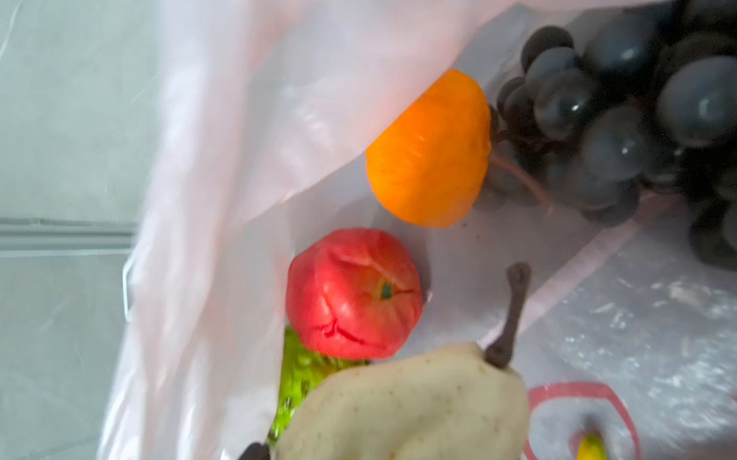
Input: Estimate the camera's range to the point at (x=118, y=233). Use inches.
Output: 25 inches.
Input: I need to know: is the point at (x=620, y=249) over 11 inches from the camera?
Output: No.
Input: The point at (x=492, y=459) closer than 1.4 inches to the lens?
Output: No.
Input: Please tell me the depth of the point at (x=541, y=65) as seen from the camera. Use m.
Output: 0.12 metres.
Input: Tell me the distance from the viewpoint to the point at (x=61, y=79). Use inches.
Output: 16 inches.
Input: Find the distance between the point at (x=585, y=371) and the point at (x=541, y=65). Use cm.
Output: 12 centimetres.
